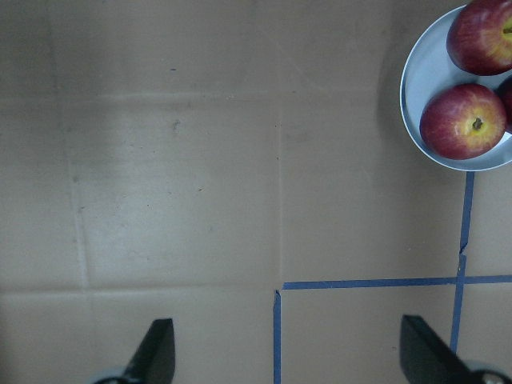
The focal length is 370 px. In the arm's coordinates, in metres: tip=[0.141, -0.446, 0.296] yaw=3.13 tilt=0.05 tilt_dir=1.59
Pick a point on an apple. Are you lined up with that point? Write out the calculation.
Apple: pixel (462, 122)
Going straight down, the gripper lands at: (268, 205)
Offset right in the picture ≈ 0.193 m
Offset up in the picture ≈ 0.094 m
Picture right, in the arm's axes = (cos(yaw), sin(yaw)) = (cos(3.13), sin(3.13)) = (-1.000, 0.012)
Picture up, in the arm's axes = (-sin(yaw), cos(yaw)) = (-0.012, -1.000)
Move = offset right · picture right + offset up · picture up = 0.193 · (-1.000, 0.012) + 0.094 · (-0.012, -1.000) = (-0.194, -0.092) m
Goal = tip + move = (0.141, -0.446) + (-0.194, -0.092) = (-0.053, -0.538) m
Distance to move = √((-0.194)² + (-0.092)²) = 0.215 m
Lined up (within 0.02 m)? 0.215 ≥ 0.02, so no
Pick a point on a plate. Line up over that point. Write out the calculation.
Plate: pixel (430, 72)
Going straight down, the gripper lands at: (268, 205)
Offset right in the picture ≈ 0.185 m
Offset up in the picture ≈ 0.153 m
Picture right, in the arm's axes = (cos(yaw), sin(yaw)) = (cos(3.13), sin(3.13)) = (-1.000, 0.012)
Picture up, in the arm's axes = (-sin(yaw), cos(yaw)) = (-0.012, -1.000)
Move = offset right · picture right + offset up · picture up = 0.185 · (-1.000, 0.012) + 0.153 · (-0.012, -1.000) = (-0.187, -0.151) m
Goal = tip + move = (0.141, -0.446) + (-0.187, -0.151) = (-0.046, -0.597) m
Distance to move = √((-0.187)² + (-0.151)²) = 0.240 m
Lined up before moving (within 0.02 m)? 0.240 ≥ 0.02, so no
